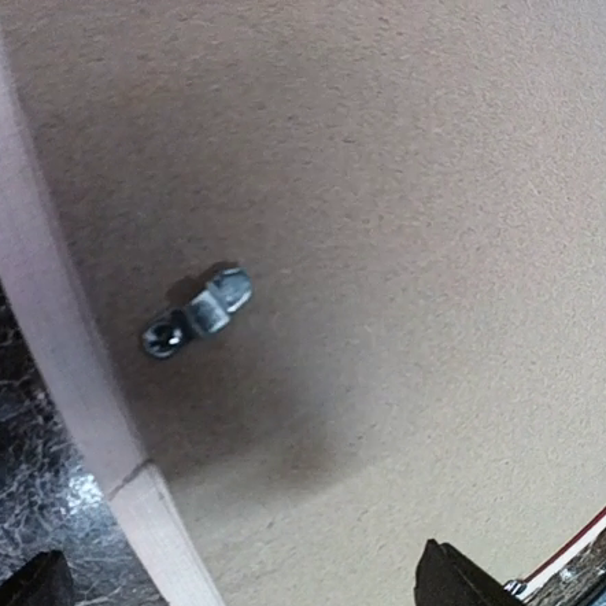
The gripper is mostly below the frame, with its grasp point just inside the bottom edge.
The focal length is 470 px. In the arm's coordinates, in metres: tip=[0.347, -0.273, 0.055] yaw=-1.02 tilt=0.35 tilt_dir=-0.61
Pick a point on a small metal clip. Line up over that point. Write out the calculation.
Small metal clip: pixel (206, 314)
Where the gripper would land: (212, 510)
Error right in the image ≈ 0.001 m
Error up in the image ≈ 0.052 m
Image right, in the arm's axes = (cos(yaw), sin(yaw)) = (cos(-1.02), sin(-1.02)) = (0.523, -0.852)
Image up, in the arm's axes = (-sin(yaw), cos(yaw)) = (0.852, 0.523)
Move = error right * image right + error up * image up = 0.001 * (0.523, -0.852) + 0.052 * (0.852, 0.523) = (0.045, 0.026) m
New position = tip + move = (0.347, -0.273) + (0.045, 0.026) = (0.392, -0.247) m
Distance to move = sqrt(0.045^2 + 0.026^2) = 0.052 m
Already lined up (within 0.02 m)? 0.052 >= 0.02, so no
